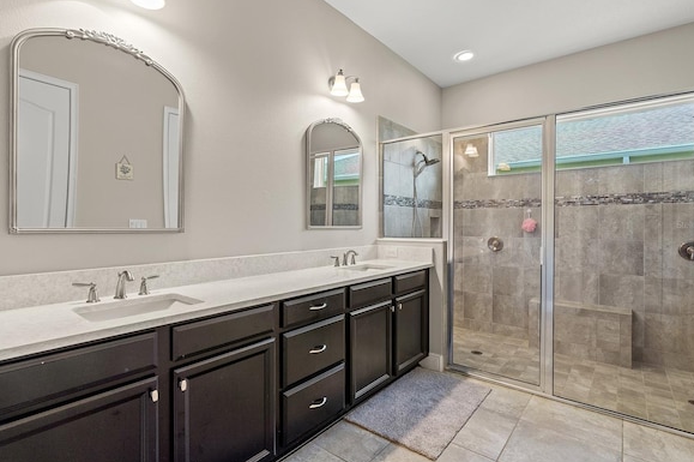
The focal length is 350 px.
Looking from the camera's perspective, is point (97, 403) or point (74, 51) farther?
point (74, 51)

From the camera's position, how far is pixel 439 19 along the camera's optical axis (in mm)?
2955

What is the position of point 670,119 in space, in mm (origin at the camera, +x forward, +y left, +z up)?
(2816, -2510, 869)

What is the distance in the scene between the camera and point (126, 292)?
1613 mm

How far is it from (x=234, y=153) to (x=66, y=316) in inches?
47.4

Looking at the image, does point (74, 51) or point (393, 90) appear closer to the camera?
point (74, 51)

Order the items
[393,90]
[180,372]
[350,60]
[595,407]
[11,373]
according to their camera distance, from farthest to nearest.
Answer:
[393,90] → [350,60] → [595,407] → [180,372] → [11,373]

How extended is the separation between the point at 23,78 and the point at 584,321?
12.9ft

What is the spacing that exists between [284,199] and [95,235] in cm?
115

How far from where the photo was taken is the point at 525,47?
3408 millimetres

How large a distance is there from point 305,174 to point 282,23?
1.04 m

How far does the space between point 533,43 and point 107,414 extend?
4.10 m

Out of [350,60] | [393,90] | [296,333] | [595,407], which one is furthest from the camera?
[393,90]

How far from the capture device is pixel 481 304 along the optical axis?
3.27m

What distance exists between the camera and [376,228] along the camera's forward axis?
3351 mm

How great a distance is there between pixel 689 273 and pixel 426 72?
2.97 metres

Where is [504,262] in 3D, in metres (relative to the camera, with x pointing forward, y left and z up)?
(3.13, -1.36, -0.27)

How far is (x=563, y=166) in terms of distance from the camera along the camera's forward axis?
2809mm

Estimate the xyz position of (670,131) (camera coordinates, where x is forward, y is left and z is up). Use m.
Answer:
(2.87, -2.56, 0.79)

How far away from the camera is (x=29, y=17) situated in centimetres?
136

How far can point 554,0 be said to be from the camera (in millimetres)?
2712

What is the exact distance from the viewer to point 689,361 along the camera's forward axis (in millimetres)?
2876

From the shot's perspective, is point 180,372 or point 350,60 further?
point 350,60
